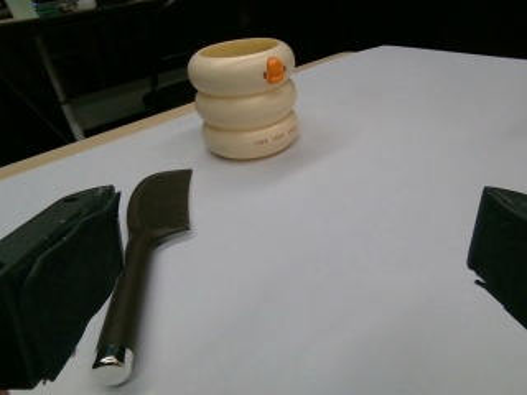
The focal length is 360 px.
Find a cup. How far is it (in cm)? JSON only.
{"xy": [239, 69], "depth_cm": 30.7}
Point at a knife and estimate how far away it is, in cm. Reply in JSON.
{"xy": [157, 206], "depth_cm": 29.5}
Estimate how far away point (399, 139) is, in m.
0.36
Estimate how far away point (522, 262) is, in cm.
7.6
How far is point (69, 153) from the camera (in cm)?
47.5
